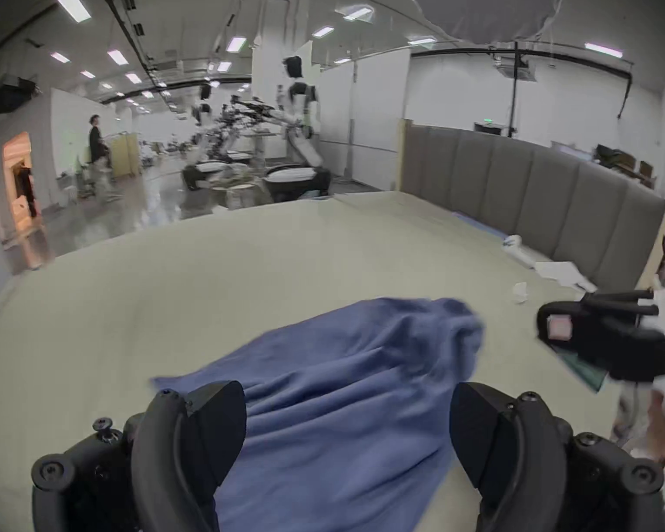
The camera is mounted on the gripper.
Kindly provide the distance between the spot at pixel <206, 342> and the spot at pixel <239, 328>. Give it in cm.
6 cm

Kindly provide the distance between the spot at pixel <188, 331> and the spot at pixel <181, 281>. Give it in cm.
15 cm

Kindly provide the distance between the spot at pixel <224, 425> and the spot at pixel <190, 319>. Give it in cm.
35 cm

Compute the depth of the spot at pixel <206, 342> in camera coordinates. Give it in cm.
33 cm

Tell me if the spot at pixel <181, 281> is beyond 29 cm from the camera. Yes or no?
Yes

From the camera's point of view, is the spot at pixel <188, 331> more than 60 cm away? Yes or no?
No

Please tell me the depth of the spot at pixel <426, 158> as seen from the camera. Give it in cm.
88 cm

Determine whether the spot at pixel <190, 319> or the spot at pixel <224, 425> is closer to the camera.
The spot at pixel <224, 425>

